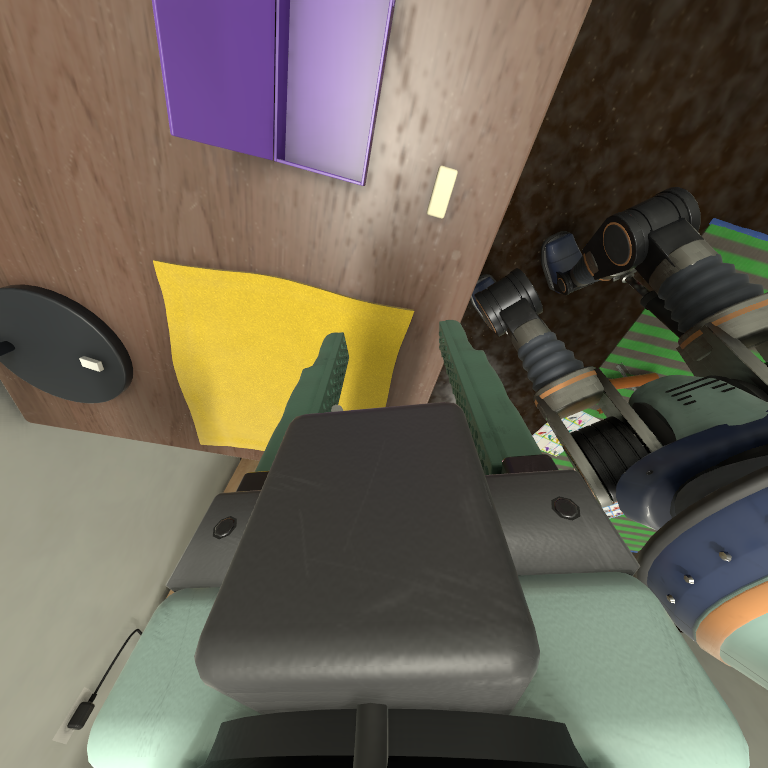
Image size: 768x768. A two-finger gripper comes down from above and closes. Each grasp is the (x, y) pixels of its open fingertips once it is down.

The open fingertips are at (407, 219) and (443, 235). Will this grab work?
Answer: No

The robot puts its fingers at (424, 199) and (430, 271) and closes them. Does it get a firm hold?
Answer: No

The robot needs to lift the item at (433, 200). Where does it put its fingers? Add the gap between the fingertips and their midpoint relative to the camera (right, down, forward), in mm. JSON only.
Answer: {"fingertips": [[418, 187], [461, 198]], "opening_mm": 39, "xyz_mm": [49, -165, 252]}

